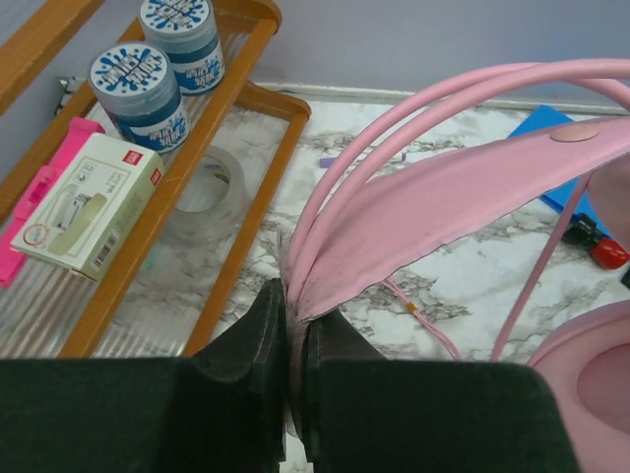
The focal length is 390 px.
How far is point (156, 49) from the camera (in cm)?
31.5
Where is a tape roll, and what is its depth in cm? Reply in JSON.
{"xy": [213, 204], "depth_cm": 48.2}
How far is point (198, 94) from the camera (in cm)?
38.3
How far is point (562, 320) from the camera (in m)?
0.470
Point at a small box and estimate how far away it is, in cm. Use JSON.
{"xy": [82, 222], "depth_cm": 28.3}
